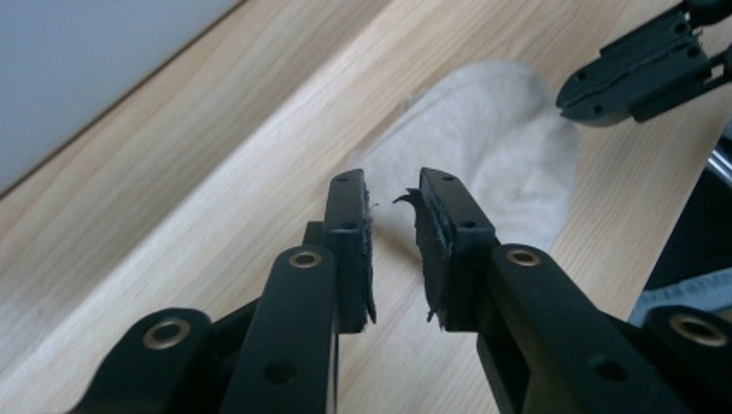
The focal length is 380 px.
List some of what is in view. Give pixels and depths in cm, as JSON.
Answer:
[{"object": "cloth", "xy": [492, 130], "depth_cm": 15.6}]

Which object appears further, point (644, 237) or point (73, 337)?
point (644, 237)

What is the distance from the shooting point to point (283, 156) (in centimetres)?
15.2

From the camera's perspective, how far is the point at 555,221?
0.508 feet

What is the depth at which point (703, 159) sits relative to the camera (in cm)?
19.4

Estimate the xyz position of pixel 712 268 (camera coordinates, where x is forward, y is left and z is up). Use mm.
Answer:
(264, -245, -43)

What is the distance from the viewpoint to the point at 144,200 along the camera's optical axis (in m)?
0.138

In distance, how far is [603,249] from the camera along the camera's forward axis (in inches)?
6.72

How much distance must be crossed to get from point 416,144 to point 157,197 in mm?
98

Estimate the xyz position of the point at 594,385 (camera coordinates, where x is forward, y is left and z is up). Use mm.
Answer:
(46, -28, -22)

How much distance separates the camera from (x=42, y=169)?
13.3cm

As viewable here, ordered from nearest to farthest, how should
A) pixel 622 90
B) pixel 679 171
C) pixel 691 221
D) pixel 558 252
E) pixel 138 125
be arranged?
pixel 622 90 → pixel 138 125 → pixel 558 252 → pixel 679 171 → pixel 691 221

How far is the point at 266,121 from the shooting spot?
154 mm

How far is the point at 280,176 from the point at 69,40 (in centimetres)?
8.8

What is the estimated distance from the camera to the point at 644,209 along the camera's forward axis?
18.0 cm

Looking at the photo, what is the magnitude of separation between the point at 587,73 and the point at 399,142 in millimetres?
66

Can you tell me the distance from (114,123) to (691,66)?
193mm

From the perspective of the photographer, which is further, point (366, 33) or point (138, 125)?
point (366, 33)
